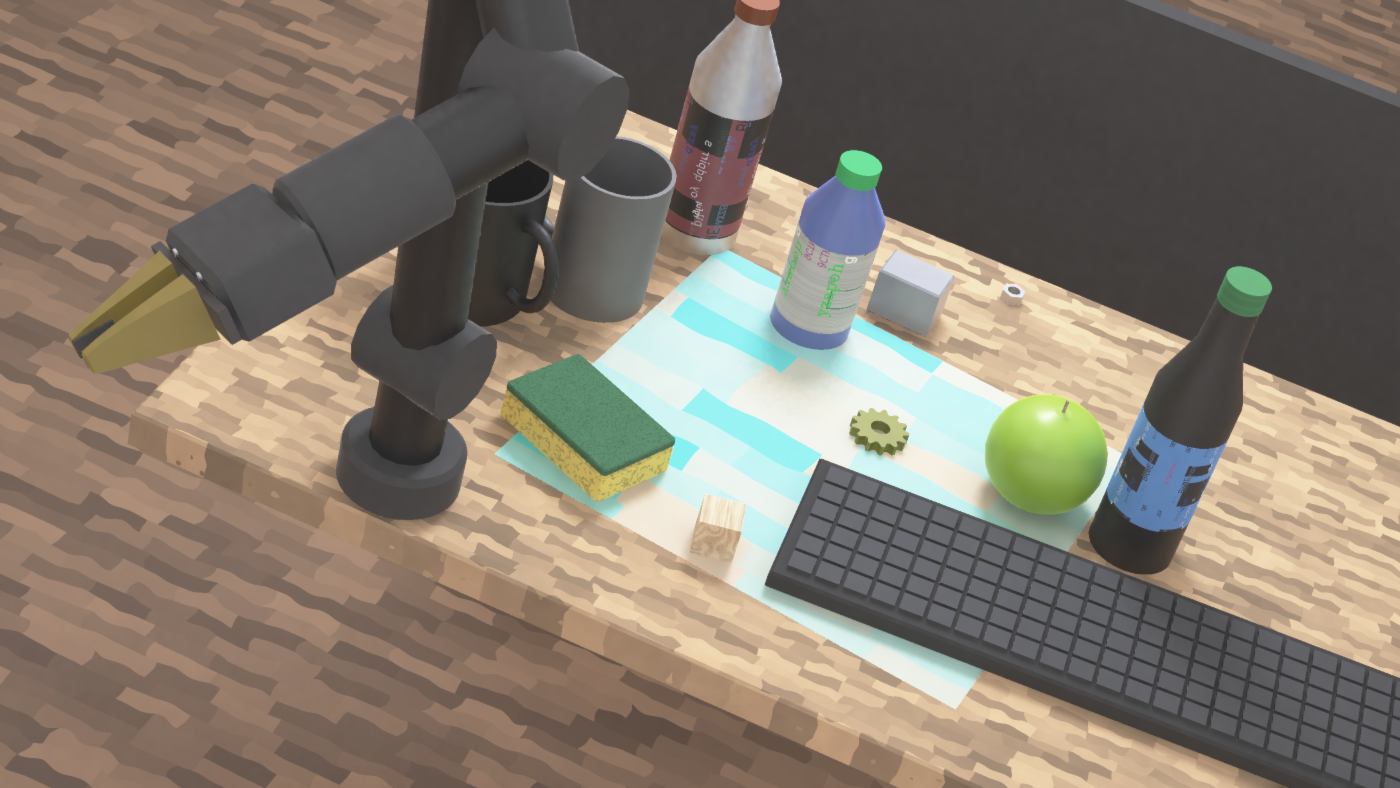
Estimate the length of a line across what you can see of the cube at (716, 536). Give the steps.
Actual span: about 3.9 cm
Opposite edges: (711, 557), (725, 499)
Span in pixels = sqrt((725 - 711)^2 + (557 - 499)^2) = 60 px
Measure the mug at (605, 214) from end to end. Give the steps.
Actual span: about 13.1 cm
Opposite edges: (578, 317), (626, 138)
Span in pixels = sqrt((626 - 578)^2 + (317 - 138)^2) = 185 px
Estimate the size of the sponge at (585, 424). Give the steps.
Actual span: about 10.8 cm
Opposite edges: (528, 373), (646, 479)
Span in pixels = sqrt((646 - 528)^2 + (479 - 373)^2) = 159 px
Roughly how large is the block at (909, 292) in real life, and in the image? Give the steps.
Actual span: about 5.3 cm
Opposite edges: (877, 278), (943, 307)
Span in pixels = sqrt((943 - 877)^2 + (307 - 278)^2) = 72 px
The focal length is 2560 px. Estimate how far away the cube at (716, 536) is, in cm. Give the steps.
Distance from the camera = focal length * actual span / span in pixels = 2560 * 3.9 / 60 = 166.4 cm
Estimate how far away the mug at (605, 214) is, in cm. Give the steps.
Distance from the camera = focal length * actual span / span in pixels = 2560 * 13.1 / 185 = 181.3 cm
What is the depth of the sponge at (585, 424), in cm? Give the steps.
Distance from the camera = focal length * actual span / span in pixels = 2560 * 10.8 / 159 = 173.9 cm
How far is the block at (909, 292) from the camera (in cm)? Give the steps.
Distance from the camera = focal length * actual span / span in pixels = 2560 * 5.3 / 72 = 188.4 cm
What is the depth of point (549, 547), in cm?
163.0
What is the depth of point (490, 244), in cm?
174.0
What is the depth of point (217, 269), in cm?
123.9
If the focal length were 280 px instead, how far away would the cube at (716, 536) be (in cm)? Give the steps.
Distance from the camera = focal length * actual span / span in pixels = 280 * 3.9 / 60 = 18.2 cm
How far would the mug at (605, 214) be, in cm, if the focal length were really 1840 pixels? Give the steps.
Distance from the camera = focal length * actual span / span in pixels = 1840 * 13.1 / 185 = 130.3 cm
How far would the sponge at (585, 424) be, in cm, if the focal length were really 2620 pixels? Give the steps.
Distance from the camera = focal length * actual span / span in pixels = 2620 * 10.8 / 159 = 178.0 cm
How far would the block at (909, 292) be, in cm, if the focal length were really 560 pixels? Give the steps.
Distance from the camera = focal length * actual span / span in pixels = 560 * 5.3 / 72 = 41.2 cm
